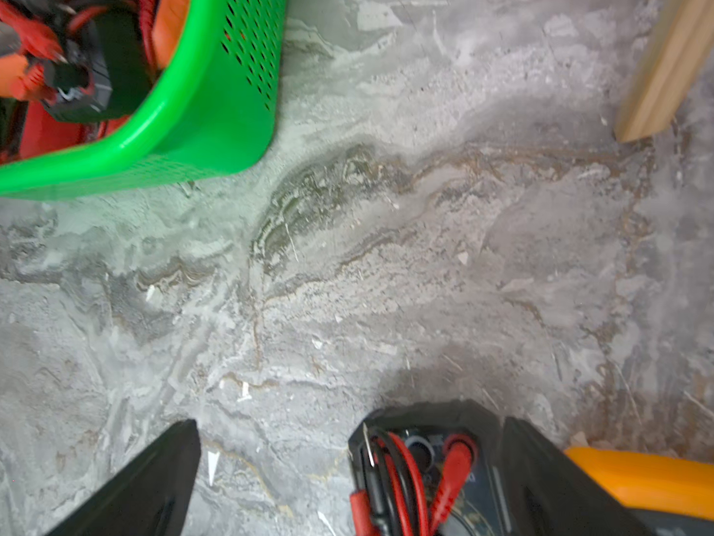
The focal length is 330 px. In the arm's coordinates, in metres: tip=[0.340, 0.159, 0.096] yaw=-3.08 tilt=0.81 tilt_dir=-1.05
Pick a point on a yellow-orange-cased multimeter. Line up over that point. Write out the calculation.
Yellow-orange-cased multimeter: pixel (692, 488)
Where the gripper would land: (422, 398)
Gap right in the image ≈ 0.091 m
Gap up in the image ≈ -0.015 m
Image right, in the arm's axes = (cos(yaw), sin(yaw)) = (cos(-3.08), sin(-3.08)) = (-0.998, -0.062)
Image up, in the arm's axes = (-sin(yaw), cos(yaw)) = (0.062, -0.998)
Move = gap right × image right + gap up × image up = 0.091 × (-0.998, -0.062) + (-0.015) × (0.062, -0.998) = (-0.092, 0.009) m
Goal = tip + move = (0.340, 0.159) + (-0.092, 0.009) = (0.248, 0.168) m
Length of the move = √((-0.092)² + 0.009²) = 0.092 m
Lined up before moving (within 0.02 m)? 0.092 ≥ 0.02, so no
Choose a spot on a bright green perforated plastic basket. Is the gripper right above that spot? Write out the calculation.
Bright green perforated plastic basket: pixel (216, 133)
Where the gripper would land: (422, 398)
Gap right in the image ≈ -0.096 m
Gap up in the image ≈ 0.132 m
Image right, in the arm's axes = (cos(yaw), sin(yaw)) = (cos(-3.08), sin(-3.08)) = (-0.998, -0.062)
Image up, in the arm's axes = (-sin(yaw), cos(yaw)) = (0.062, -0.998)
Move = gap right × image right + gap up × image up = -0.096 × (-0.998, -0.062) + 0.132 × (0.062, -0.998) = (0.104, -0.126) m
Goal = tip + move = (0.340, 0.159) + (0.104, -0.126) = (0.444, 0.033) m
Length of the move = √(0.104² + (-0.126)²) = 0.163 m
Lined up (within 0.02 m)? 0.163 ≥ 0.02, so no
